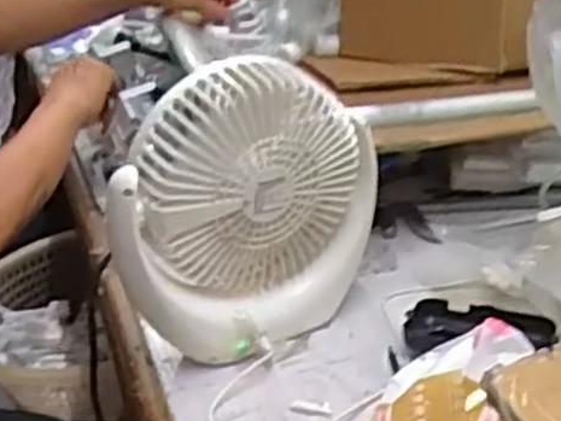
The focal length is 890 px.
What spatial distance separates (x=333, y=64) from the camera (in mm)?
907

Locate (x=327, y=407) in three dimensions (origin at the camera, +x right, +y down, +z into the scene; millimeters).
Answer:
(33, 137, 615)

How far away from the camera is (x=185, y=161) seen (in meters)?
0.59

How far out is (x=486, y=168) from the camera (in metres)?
0.88

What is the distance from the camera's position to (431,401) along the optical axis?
1.758 feet

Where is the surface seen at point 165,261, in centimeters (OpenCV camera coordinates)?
(-7.9, 3.5, 62.9)

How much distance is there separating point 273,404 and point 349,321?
0.11m

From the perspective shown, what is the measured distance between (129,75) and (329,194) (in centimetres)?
44.2

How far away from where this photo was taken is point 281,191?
63.4 cm

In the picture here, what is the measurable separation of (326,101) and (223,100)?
3.01 inches

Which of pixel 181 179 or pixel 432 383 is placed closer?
pixel 432 383

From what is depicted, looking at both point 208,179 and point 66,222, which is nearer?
point 208,179

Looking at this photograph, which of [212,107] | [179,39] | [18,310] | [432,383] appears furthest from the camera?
[18,310]

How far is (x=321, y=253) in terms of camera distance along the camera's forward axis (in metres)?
0.69

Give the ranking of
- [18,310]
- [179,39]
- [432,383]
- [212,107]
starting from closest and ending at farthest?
[432,383] < [212,107] < [179,39] < [18,310]

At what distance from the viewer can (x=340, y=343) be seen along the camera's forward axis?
684 millimetres

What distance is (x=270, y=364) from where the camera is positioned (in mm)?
663

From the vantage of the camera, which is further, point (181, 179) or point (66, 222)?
point (66, 222)

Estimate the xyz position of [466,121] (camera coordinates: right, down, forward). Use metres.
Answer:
(0.163, -0.079, 0.766)

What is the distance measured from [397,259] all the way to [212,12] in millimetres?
415

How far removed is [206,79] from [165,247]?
0.12m

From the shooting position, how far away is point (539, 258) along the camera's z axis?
26.81 inches

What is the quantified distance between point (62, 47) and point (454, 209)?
69.8 centimetres
